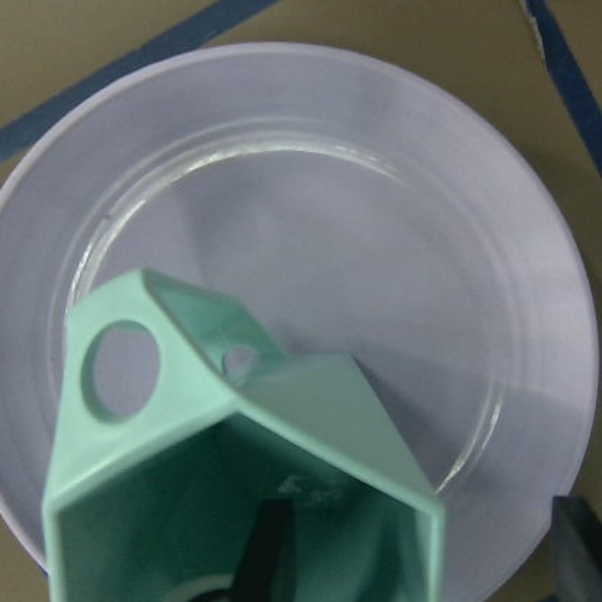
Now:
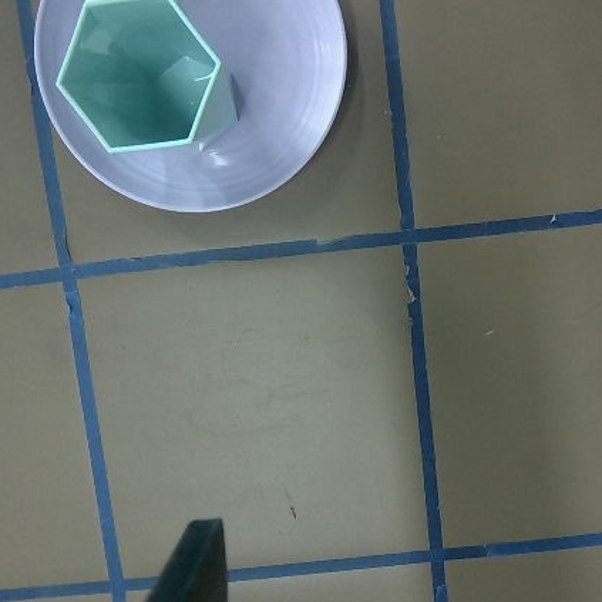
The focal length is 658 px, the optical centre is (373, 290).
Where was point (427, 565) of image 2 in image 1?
out of view
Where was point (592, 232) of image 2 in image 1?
out of view
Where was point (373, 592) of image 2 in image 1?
out of view
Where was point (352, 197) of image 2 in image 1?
out of view
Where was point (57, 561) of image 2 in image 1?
out of view
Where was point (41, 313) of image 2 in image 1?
out of view
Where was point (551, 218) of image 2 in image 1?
out of view
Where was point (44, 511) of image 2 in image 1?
out of view
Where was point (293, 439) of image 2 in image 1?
out of view
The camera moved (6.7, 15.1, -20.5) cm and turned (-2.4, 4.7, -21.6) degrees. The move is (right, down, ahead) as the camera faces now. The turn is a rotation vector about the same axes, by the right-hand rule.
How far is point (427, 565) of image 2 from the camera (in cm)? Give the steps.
In image 1: out of view, so can't triangulate
Estimated depth ≈ 49.8 cm
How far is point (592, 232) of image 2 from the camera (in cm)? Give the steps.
In image 1: out of view, so can't triangulate
Estimated depth ≈ 46.5 cm
